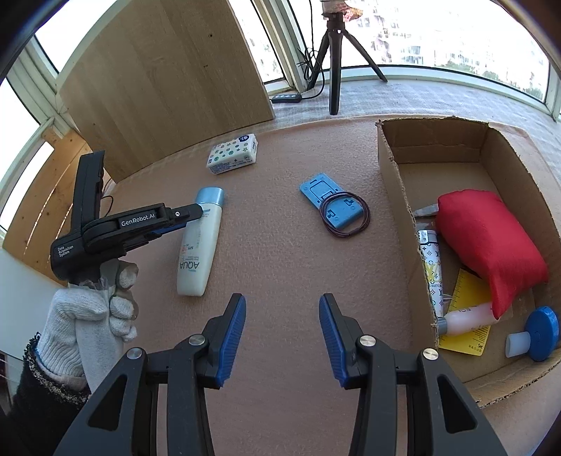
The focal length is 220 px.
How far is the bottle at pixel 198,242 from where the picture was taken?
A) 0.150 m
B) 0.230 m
B
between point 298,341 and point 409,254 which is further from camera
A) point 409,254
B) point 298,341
B
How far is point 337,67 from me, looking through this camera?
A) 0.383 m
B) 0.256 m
B
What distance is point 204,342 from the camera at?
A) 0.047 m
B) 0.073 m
B
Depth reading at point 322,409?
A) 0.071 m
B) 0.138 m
B
